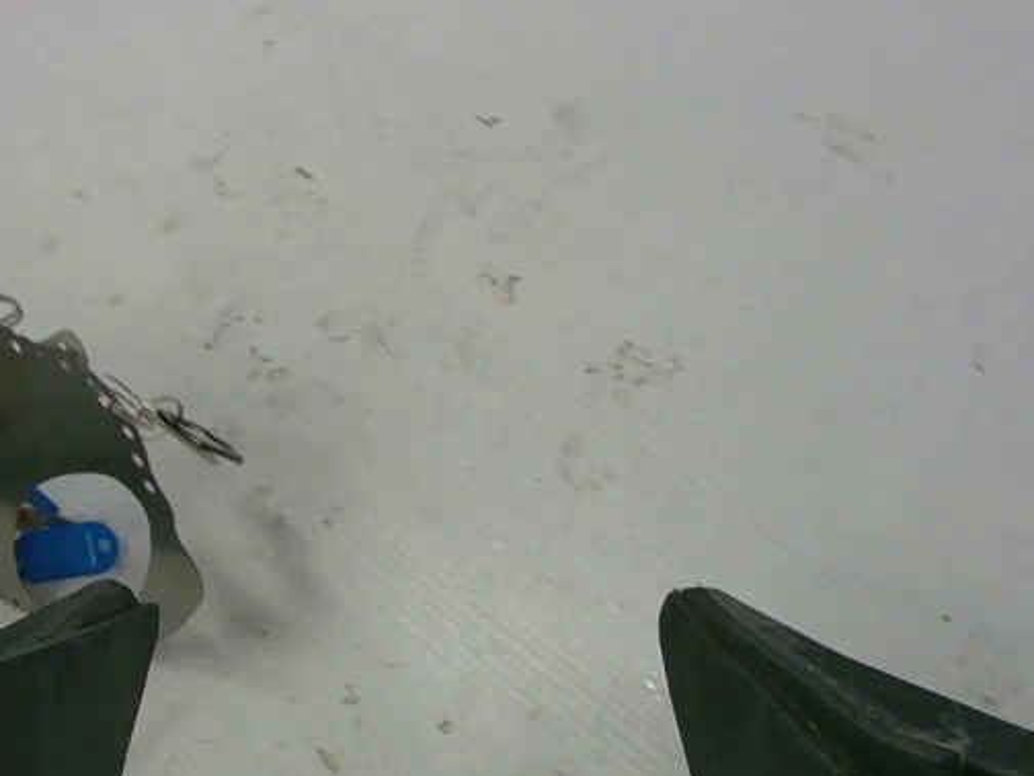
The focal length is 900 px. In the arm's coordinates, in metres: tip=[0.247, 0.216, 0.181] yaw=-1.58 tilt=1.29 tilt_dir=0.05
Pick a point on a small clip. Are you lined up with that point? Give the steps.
Small clip: pixel (204, 434)
Going straight down, the gripper lands at: (521, 741)
Gap right in the image ≈ -0.131 m
Gap up in the image ≈ 0.134 m
Image right, in the arm's axes = (cos(yaw), sin(yaw)) = (cos(-1.58), sin(-1.58)) = (-0.009, -1.000)
Image up, in the arm's axes = (-sin(yaw), cos(yaw)) = (1.000, -0.009)
Move = gap right × image right + gap up × image up = -0.131 × (-0.009, -1.000) + 0.134 × (1.000, -0.009) = (0.135, 0.130) m
New position = tip + move = (0.247, 0.216) + (0.135, 0.130) = (0.382, 0.346) m
Length of the move = √(0.135² + 0.130²) = 0.187 m
Lined up (within 0.02 m)? 0.187 ≥ 0.02, so no
